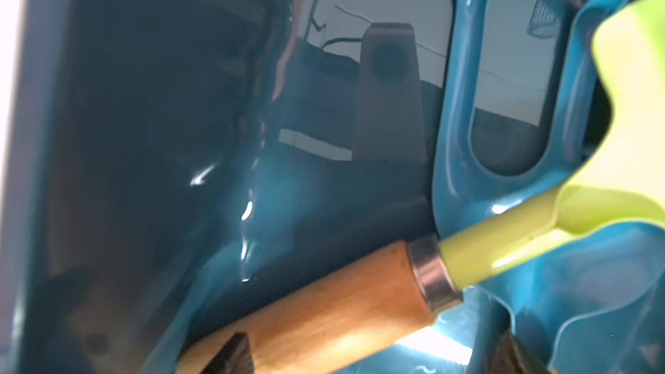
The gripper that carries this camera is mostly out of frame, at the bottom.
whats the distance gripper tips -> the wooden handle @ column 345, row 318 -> ~1.6 cm.
